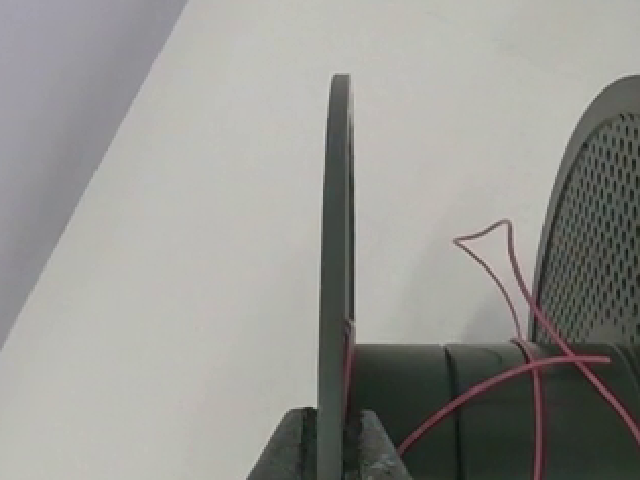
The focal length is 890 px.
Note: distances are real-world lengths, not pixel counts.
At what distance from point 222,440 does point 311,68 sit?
0.20 metres

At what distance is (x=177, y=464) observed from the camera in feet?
1.48

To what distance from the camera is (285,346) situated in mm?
421

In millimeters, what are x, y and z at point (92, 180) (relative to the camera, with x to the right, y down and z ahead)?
(-152, -39, 605)

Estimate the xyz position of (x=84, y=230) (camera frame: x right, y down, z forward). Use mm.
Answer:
(-154, -5, 589)

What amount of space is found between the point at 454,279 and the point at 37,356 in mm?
330

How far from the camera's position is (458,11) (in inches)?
16.33

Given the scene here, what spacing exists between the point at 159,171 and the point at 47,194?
0.11 metres

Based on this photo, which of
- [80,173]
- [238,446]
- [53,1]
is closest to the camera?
[238,446]

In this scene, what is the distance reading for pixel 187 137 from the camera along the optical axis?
53.8cm

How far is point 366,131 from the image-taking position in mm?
431

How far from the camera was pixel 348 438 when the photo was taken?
4.90 inches

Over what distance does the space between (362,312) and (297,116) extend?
12.8cm

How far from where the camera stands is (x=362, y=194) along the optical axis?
419mm

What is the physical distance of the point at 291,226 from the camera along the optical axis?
447 mm

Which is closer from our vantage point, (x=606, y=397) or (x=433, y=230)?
(x=606, y=397)

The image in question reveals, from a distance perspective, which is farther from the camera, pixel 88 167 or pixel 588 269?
pixel 88 167

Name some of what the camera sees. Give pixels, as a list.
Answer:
- thin reddish-brown wire (535, 415)
